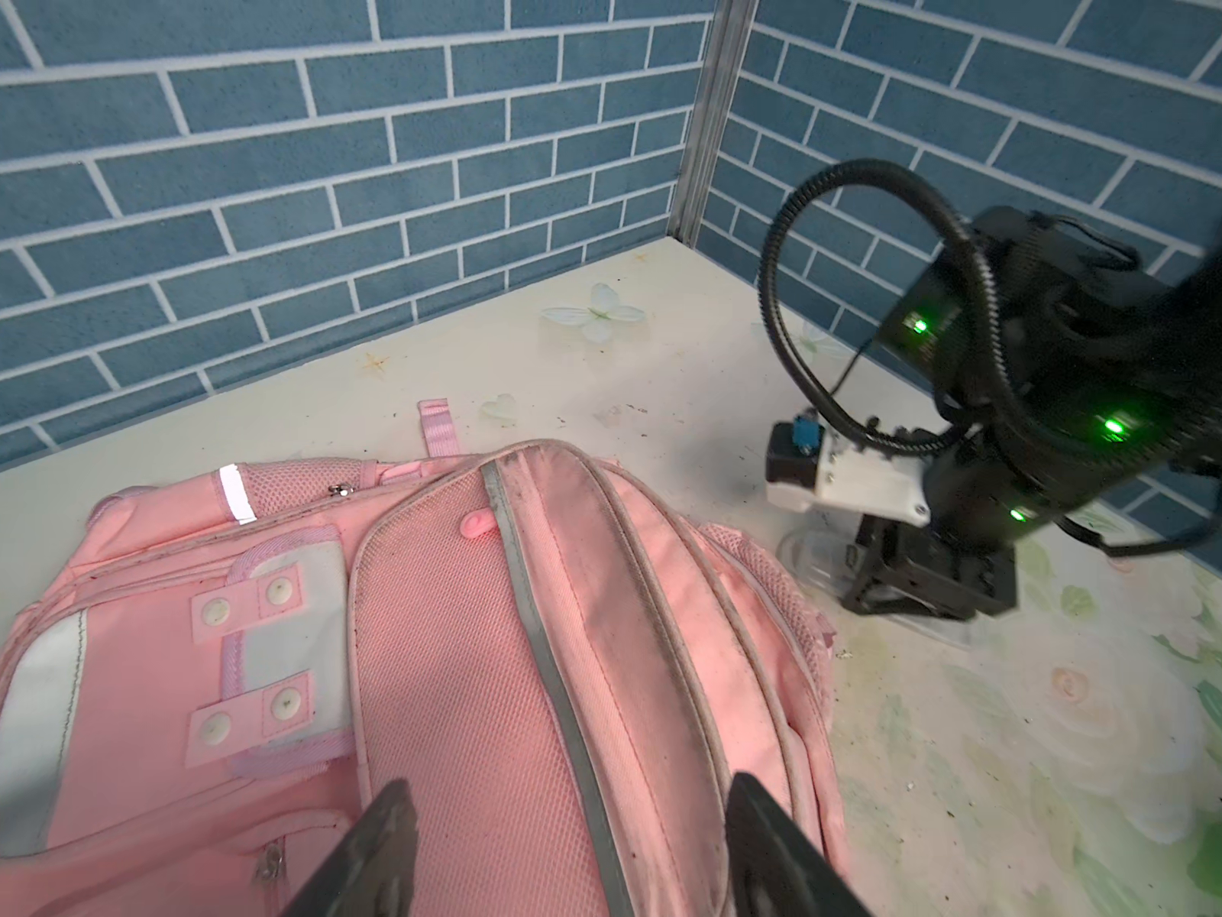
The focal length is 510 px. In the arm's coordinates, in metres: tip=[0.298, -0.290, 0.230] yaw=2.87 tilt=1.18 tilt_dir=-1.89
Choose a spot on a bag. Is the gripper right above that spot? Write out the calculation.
Bag: at (303, 632)
Going straight down, the gripper lands at: (525, 890)
Error right in the image ≈ -0.122 m
Error up in the image ≈ 0.109 m
Image right, in the arm's axes = (cos(yaw), sin(yaw)) = (cos(2.87), sin(2.87)) = (-0.963, 0.268)
Image up, in the arm's axes = (-sin(yaw), cos(yaw)) = (-0.268, -0.963)
Move = error right × image right + error up × image up = -0.122 × (-0.963, 0.268) + 0.109 × (-0.268, -0.963) = (0.088, -0.138) m
Goal = tip + move = (0.298, -0.290) + (0.088, -0.138) = (0.386, -0.428) m
Length of the move = √(0.088² + (-0.138)²) = 0.164 m
Lined up (within 0.02 m)? 0.164 ≥ 0.02, so no
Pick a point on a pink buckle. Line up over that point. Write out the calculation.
Pink buckle: at (237, 606)
Going straight down, the gripper lands at: (525, 890)
Error right in the image ≈ -0.162 m
Error up in the image ≈ 0.124 m
Image right, in the arm's axes = (cos(yaw), sin(yaw)) = (cos(2.87), sin(2.87)) = (-0.963, 0.268)
Image up, in the arm's axes = (-sin(yaw), cos(yaw)) = (-0.268, -0.963)
Move = error right × image right + error up × image up = -0.162 × (-0.963, 0.268) + 0.124 × (-0.268, -0.963) = (0.123, -0.163) m
Goal = tip + move = (0.298, -0.290) + (0.123, -0.163) = (0.421, -0.453) m
Length of the move = √(0.123² + (-0.163)²) = 0.204 m
Lined up to begin with (within 0.02 m)? 0.204 ≥ 0.02, so no
